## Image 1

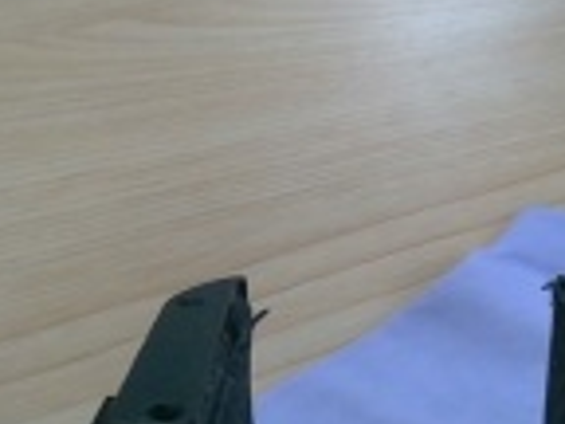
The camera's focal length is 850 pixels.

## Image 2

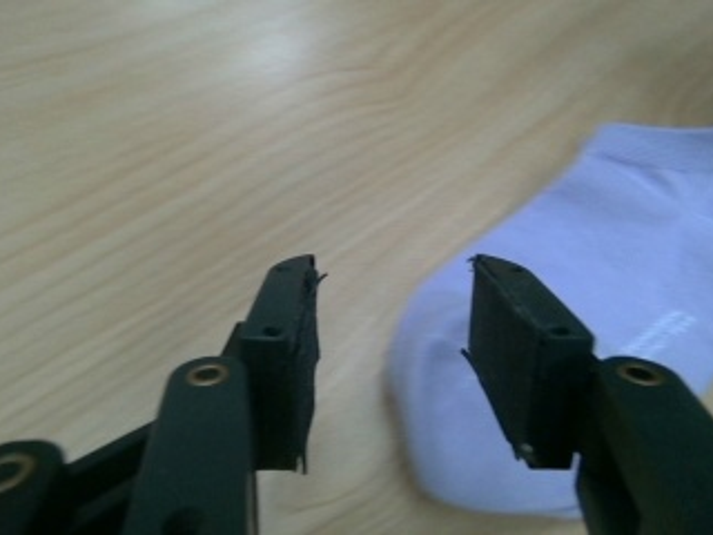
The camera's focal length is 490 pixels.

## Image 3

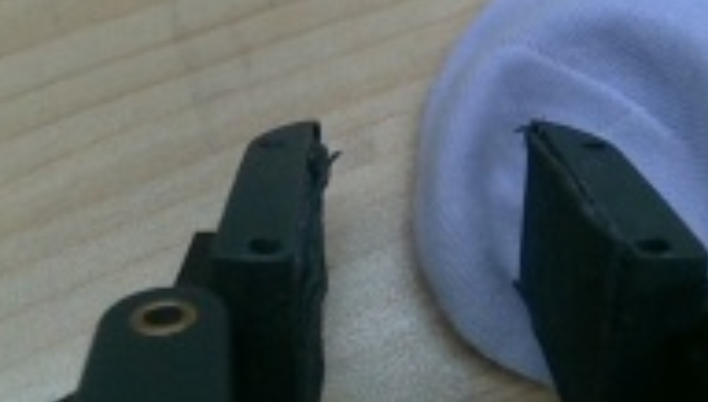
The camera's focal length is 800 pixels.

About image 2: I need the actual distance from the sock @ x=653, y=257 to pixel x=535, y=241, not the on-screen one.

~0.045 meters

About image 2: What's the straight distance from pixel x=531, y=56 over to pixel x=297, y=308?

~0.216 meters

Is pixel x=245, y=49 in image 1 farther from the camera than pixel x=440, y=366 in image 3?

yes

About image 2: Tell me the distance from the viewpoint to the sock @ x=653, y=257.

~0.182 meters

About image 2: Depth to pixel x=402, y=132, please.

~0.207 meters

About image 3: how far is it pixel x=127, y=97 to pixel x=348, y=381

~0.056 meters

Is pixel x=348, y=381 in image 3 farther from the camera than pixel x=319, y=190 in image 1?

no

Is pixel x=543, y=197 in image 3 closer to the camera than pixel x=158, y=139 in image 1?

yes

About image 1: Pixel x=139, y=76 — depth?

~0.256 meters

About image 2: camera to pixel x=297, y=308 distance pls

~0.083 meters

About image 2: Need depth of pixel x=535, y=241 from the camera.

~0.180 meters

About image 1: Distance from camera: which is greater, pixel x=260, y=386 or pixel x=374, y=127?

pixel x=374, y=127

